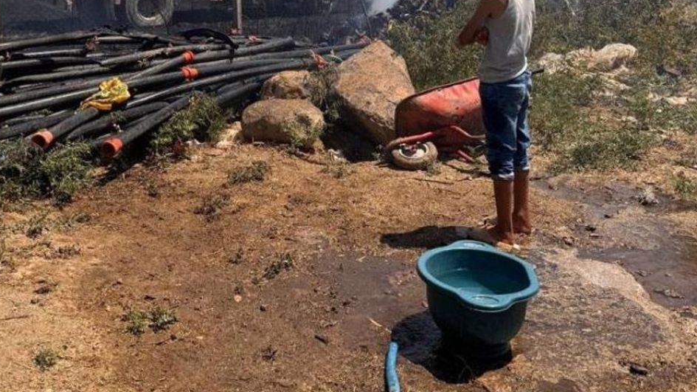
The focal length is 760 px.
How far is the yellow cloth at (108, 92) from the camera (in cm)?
612.9
